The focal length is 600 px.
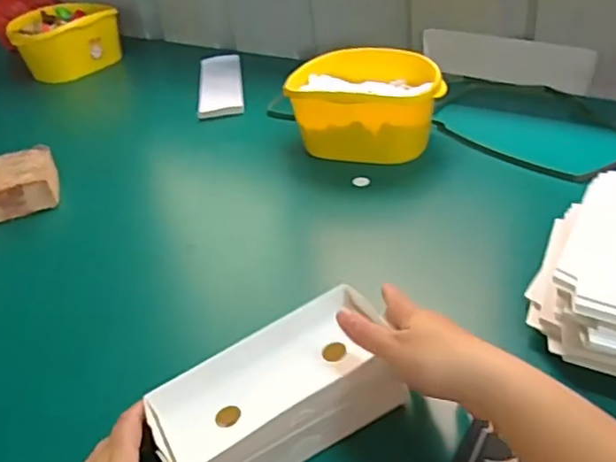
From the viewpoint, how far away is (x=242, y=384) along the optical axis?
1.562 ft

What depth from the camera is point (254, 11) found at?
1.232 meters

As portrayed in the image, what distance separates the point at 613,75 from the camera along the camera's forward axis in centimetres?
89.3

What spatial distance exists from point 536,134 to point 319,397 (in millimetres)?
592

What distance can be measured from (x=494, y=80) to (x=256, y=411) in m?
0.750

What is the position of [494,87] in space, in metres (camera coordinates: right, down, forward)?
(0.310, -0.239, 0.986)

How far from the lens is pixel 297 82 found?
898 millimetres

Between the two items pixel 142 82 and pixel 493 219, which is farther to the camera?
pixel 142 82

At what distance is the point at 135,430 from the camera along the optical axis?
0.442 metres

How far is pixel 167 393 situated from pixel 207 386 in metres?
0.030

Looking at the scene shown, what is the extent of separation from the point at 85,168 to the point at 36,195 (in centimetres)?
54.0

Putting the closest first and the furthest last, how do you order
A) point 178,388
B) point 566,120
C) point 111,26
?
point 178,388 < point 566,120 < point 111,26

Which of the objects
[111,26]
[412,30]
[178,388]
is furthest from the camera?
[111,26]

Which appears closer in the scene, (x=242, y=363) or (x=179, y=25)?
(x=242, y=363)

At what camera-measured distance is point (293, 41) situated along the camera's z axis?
3.952ft

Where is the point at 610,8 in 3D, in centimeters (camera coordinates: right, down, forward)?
(43.2, -31.8, 83.8)

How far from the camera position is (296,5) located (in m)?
1.166

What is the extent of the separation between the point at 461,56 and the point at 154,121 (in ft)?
2.419

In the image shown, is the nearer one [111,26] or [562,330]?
[562,330]

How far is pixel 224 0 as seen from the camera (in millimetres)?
1269

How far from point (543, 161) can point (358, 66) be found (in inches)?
11.93

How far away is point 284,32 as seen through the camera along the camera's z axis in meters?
1.210

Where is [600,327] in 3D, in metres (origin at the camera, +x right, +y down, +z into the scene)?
(0.234, 0.077, 0.470)
